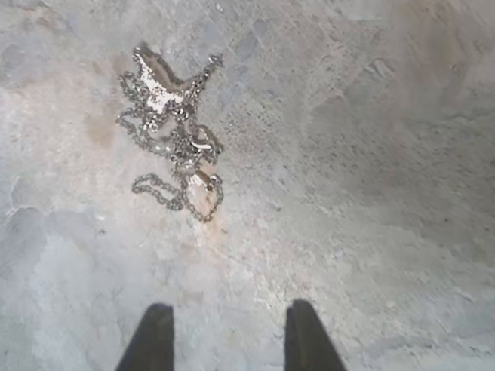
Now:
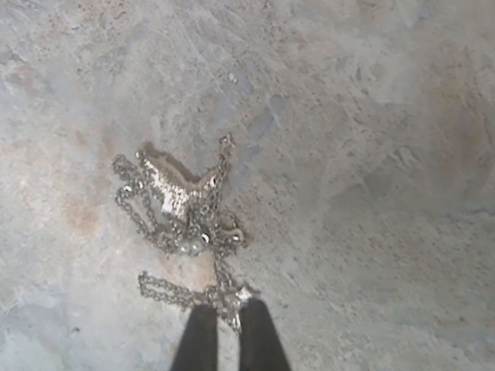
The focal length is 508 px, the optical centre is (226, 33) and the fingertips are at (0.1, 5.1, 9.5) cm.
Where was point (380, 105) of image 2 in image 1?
[353, 22]
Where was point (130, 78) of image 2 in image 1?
[133, 14]
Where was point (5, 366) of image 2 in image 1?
[48, 262]
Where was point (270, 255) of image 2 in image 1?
[262, 164]
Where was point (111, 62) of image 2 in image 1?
[117, 2]
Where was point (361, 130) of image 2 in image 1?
[337, 47]
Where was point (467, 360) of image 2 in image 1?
[455, 260]
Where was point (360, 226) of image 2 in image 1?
[342, 135]
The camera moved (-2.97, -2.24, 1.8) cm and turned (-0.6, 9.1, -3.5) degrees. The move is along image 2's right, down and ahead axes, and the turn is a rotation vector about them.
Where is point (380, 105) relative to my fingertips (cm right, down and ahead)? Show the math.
Same point in image 1: (353, 22)
Lens distortion: small
With the camera's turn undone = (353, 22) rotated by (0.6, -9.1, 3.5) degrees = (271, 22)
Disparity in x = 271 - 380 = -109 px
Pixels from centre = 271 - 226 = 45 px
Depth = (focal length * move right - pixels from centre * move ahead) / disparity = (508 * (-2.97) - 45 * 1.8) / (-109) = (-1508.76 - 81) / (-109) = -1589.76 / (-109) = 14.6 cm
Right of the camera ≈ 4.4 cm
Down from the camera ≈ 1.9 cm
Offset = (right, down, depth) - fingertips = (4.4, 1.9, 14.6) - (0.1, 5.1, 9.5) = (4.3, -3.2, 5.1) cm
Between the fingers? no
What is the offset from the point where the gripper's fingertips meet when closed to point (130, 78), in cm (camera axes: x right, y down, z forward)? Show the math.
Same point in image 1: (133, 14)
Lens distortion: small
With the camera's turn undone = (133, 14) rotated by (0.6, -9.1, 3.5) degrees = (48, -1)
Disparity in x = 48 - 130 = -82 px
Pixels from centre = 48 - 226 = -178 px
Depth = (focal length * move right - pixels from centre * move ahead) / disparity = (508 * (-2.97) - (-178) * 1.8) / (-82) = (-1508.76 - (-320.4)) / (-82) = -1188.36 / (-82) = 14.5 cm
Right of the camera = (x - centre x) * depth / focal length = (130 - 226) * 14.5 / 508 = -2.7 cm
Down from the camera = (y - centre y) * depth / focal length = (78 - 33) * 14.5 / 508 = 1.3 cm
Offset = (right, down, depth) - fingertips = (-2.7, 1.3, 14.5) - (0.1, 5.1, 9.5) = (-2.8, -3.8, 5.0) cm
Between the fingers? no
